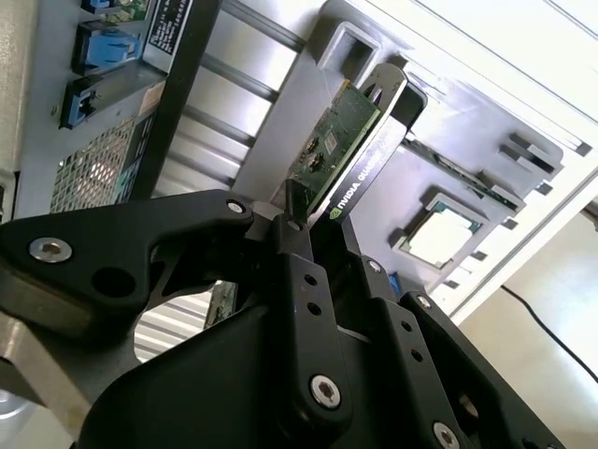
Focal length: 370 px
Question: Depth to point (405, 171), please. A rough figure will do.
Answer: Approximately 293 mm.

Question: Which sits in front relative to the camera, the gpu near (348, 154) or point (291, 100)?
Answer: The gpu near (348, 154).

Question: how far between point (30, 156) and the gpu near (348, 154)
A rough figure will do.
Answer: Approximately 106 mm.

Question: i need the depth for point (479, 369)
A rough figure will do.
Answer: Approximately 91 mm.

